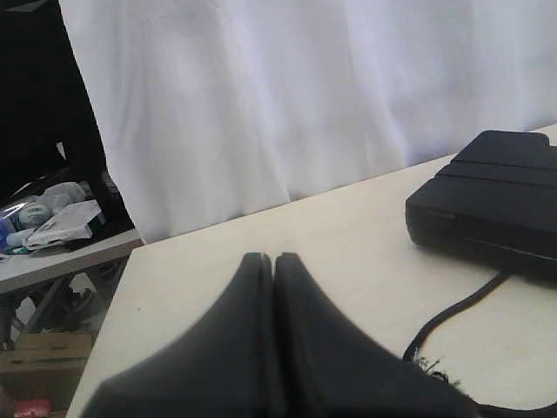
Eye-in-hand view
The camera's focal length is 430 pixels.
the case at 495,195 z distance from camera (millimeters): 441
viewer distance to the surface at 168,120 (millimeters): 619
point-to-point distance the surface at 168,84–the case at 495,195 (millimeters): 434
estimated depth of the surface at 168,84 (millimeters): 599
